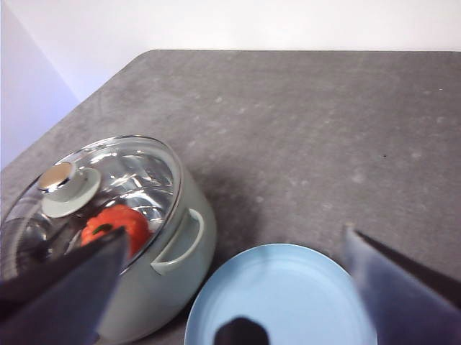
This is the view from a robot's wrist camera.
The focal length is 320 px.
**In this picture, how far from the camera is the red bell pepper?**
Its depth is about 15.6 inches.

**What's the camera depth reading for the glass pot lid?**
Roughly 18.9 inches.

